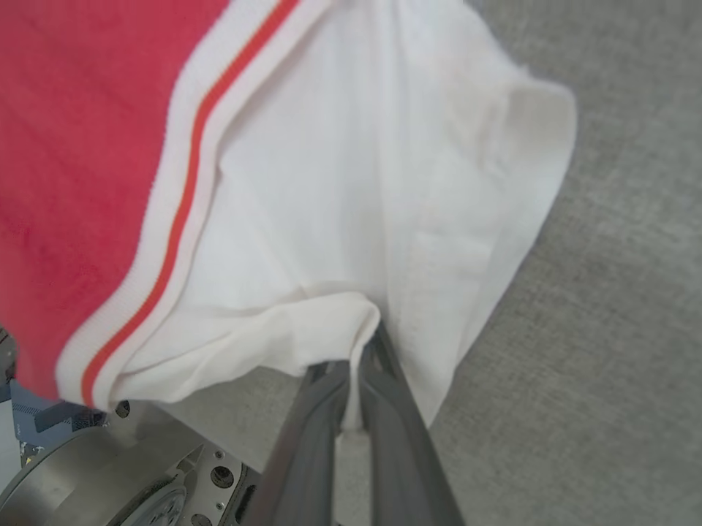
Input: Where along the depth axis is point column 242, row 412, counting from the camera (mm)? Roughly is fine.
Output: 121
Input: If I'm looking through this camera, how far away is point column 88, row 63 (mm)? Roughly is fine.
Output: 97
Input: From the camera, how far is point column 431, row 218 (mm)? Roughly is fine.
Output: 80
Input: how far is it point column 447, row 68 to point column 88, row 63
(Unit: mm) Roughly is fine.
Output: 97
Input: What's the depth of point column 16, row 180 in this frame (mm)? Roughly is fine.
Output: 118
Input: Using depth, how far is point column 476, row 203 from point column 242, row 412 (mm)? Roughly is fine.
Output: 99
